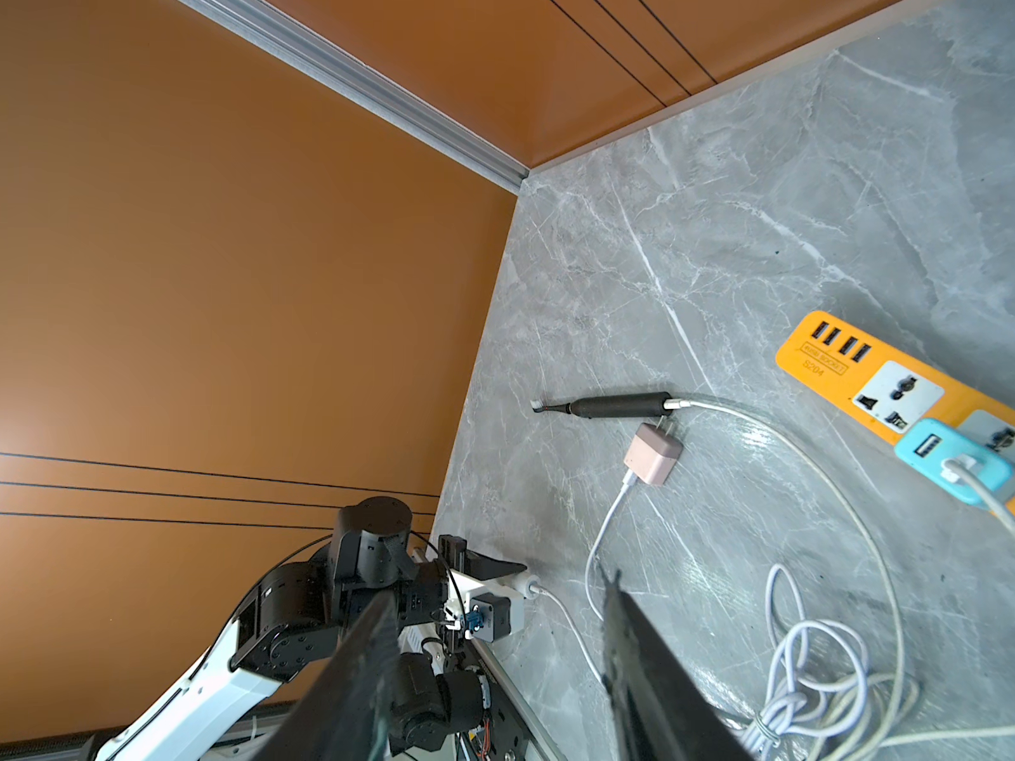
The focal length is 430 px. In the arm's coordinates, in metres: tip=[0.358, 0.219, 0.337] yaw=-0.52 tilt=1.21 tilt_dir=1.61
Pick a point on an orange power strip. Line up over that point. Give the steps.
Orange power strip: at (885, 387)
Spot straight below the gripper: (930, 604)
Error right in the picture ≈ 0.024 m (measured parallel to the ground, though from here the point appears left of the landing spot)
Error up in the picture ≈ 0.119 m
Picture right, in the arm's axes = (cos(yaw), sin(yaw)) = (cos(-0.52), sin(-0.52)) = (0.868, -0.497)
Picture up, in the arm's axes = (-sin(yaw), cos(yaw)) = (0.497, 0.868)
Move = error right × picture right + error up × picture up = 0.024 × (0.868, -0.497) + 0.119 × (0.497, 0.868) = (0.080, 0.091) m
New position = tip + move = (0.358, 0.219) + (0.080, 0.091) = (0.438, 0.310) m
Length of the move = √(0.080² + 0.091²) = 0.121 m
Lined up to begin with (within 0.02 m)? 0.121 ≥ 0.02, so no
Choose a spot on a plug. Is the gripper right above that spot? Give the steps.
Plug: at (652, 455)
Spot straight below the gripper: (930, 604)
Error right in the picture ≈ -0.163 m
Error up in the picture ≈ 0.118 m
Picture right, in the arm's axes = (cos(yaw), sin(yaw)) = (cos(-0.52), sin(-0.52)) = (0.868, -0.497)
Picture up, in the arm's axes = (-sin(yaw), cos(yaw)) = (0.497, 0.868)
Move = error right × picture right + error up × picture up = -0.163 × (0.868, -0.497) + 0.118 × (0.497, 0.868) = (-0.083, 0.183) m
New position = tip + move = (0.358, 0.219) + (-0.083, 0.183) = (0.275, 0.402) m
Length of the move = √((-0.083)² + 0.183²) = 0.201 m
Lined up (within 0.02 m)? 0.201 ≥ 0.02, so no
